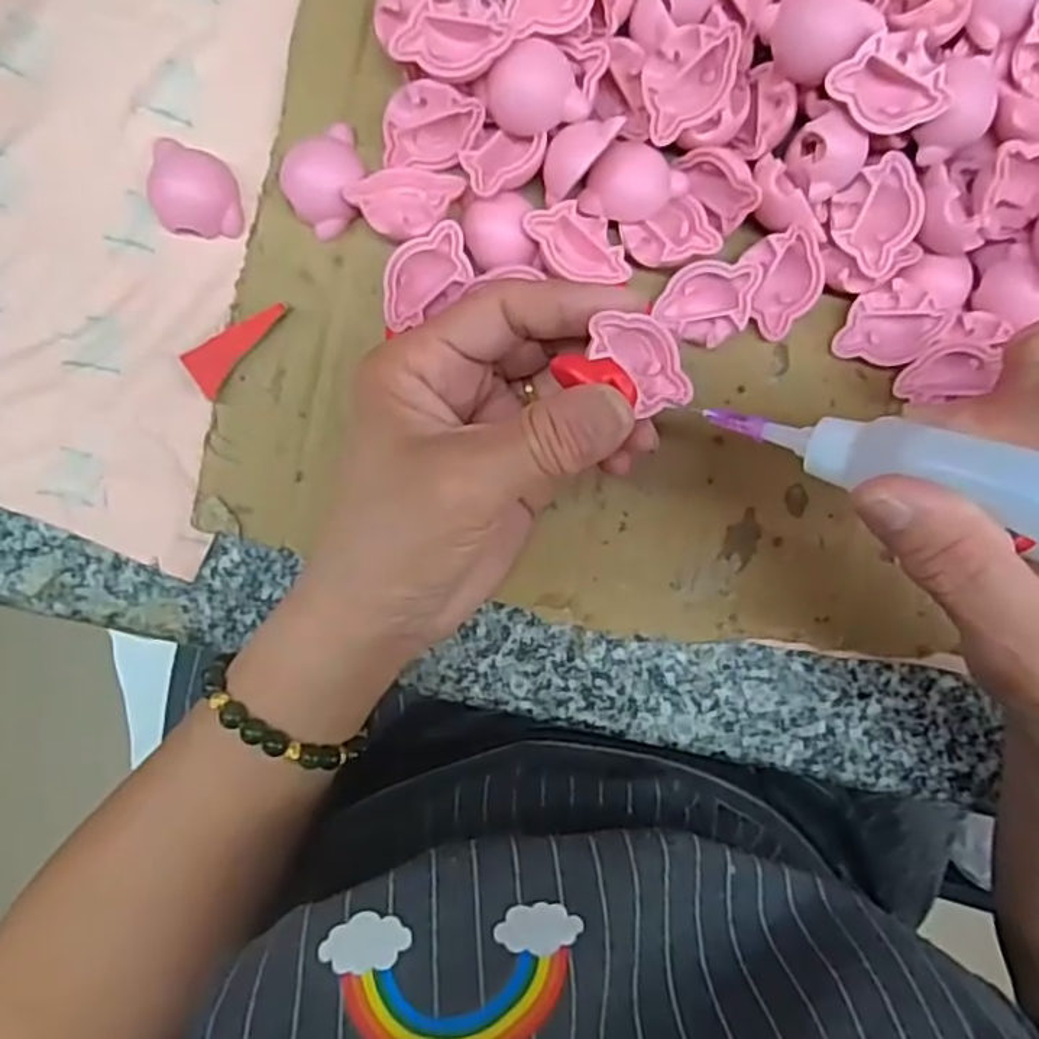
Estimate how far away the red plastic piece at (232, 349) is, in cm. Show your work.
Edge pixels: (189, 375), (288, 307)
True size: about 4.0 cm
Size in the image = sqrt((288 - 189)^2 + (375 - 307)^2) = 120 px
Focal length: about 830 px
Distance = focal length * true size / size in the image = 830 * 4.0 / 120 = 27.7 cm
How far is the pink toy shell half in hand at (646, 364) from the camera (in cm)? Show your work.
Edge pixels: (603, 312), (679, 406)
True size: about 3.5 cm
Size in the image = sqrt((679 - 603)^2 + (406 - 312)^2) = 121 px
Distance = focal length * true size / size in the image = 830 * 3.5 / 121 = 24.0 cm
